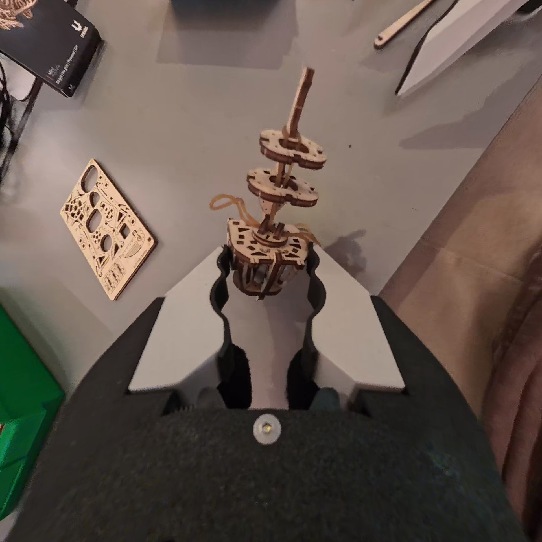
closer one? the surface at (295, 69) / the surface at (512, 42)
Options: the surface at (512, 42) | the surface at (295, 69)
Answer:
the surface at (512, 42)
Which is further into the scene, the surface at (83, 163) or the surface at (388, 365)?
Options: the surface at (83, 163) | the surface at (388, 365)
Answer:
the surface at (83, 163)
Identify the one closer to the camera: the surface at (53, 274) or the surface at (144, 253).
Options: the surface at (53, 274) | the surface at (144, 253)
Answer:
the surface at (144, 253)
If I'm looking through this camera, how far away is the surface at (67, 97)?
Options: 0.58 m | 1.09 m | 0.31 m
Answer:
0.31 m
